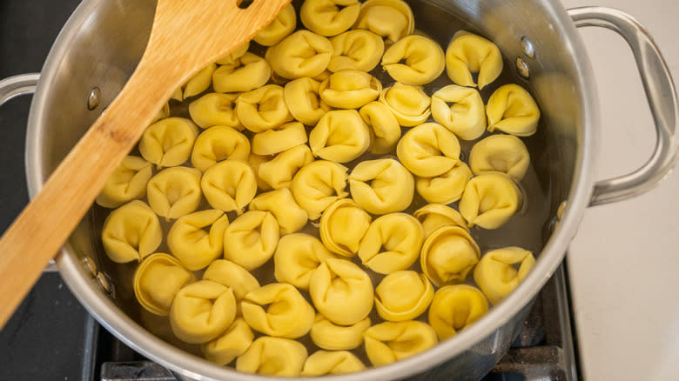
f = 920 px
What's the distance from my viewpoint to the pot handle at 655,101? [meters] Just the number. 0.390
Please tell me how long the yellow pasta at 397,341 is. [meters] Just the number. 0.032
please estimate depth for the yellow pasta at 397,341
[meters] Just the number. 0.423
